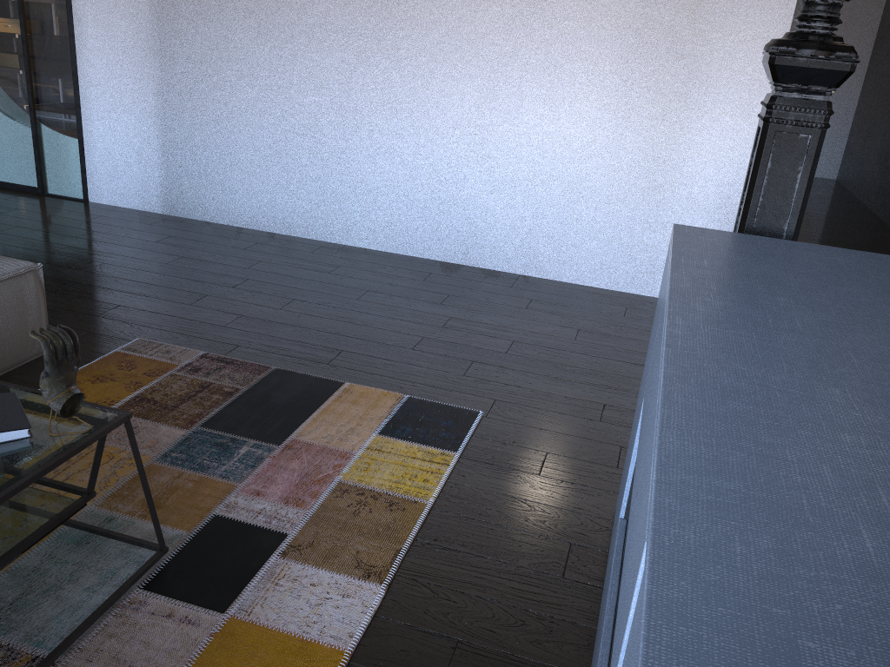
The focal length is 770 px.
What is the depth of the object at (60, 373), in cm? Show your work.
Opposite edges: (51, 325), (68, 418)
True span ≈ 19.1 cm
Span in pixels = √((68 − 51)² + (418 − 325)²) = 95 px
Distance = focal length × true span ÷ span in pixels = 770 × 19.1 ÷ 95 = 154.8 cm
